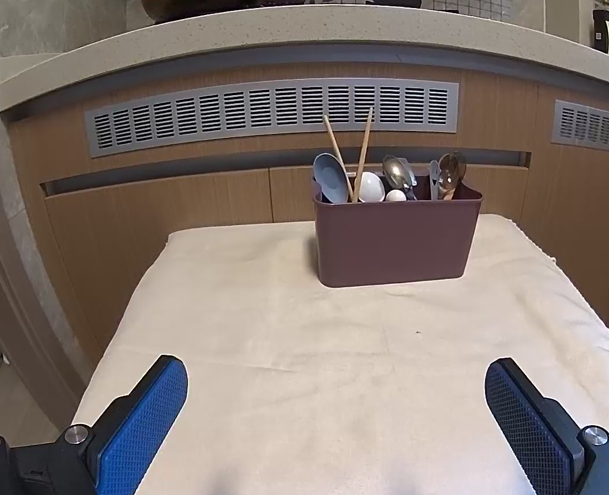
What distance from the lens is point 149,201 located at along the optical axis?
0.55 meters

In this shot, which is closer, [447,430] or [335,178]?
[447,430]

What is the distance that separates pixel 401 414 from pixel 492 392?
0.557 feet

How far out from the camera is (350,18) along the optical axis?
40.2 cm

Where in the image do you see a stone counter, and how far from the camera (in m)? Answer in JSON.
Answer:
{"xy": [276, 30], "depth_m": 0.411}

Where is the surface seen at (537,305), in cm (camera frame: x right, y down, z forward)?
(25.7, 6.4, 32.9)

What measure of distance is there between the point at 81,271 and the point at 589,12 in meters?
1.50

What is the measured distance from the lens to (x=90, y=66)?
41.5 cm

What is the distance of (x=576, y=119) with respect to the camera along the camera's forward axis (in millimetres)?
469

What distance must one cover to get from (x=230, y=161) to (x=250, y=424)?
0.40 meters

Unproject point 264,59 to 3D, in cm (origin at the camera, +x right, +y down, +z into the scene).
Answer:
(-6.1, -26.6, 45.1)

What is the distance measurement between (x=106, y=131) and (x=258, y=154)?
0.26m

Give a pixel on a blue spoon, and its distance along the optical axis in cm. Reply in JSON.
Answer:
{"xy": [329, 177], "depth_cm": 40.5}

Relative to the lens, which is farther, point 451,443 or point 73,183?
point 73,183

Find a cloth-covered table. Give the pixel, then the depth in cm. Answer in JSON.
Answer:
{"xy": [334, 382], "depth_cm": 27.9}

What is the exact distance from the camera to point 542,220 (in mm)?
562

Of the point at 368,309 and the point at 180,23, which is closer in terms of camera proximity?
the point at 368,309

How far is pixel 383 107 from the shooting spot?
0.48 m

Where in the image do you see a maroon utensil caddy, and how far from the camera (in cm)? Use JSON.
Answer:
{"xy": [397, 244], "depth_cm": 37.3}

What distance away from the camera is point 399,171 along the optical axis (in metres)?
0.41

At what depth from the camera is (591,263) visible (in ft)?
2.00
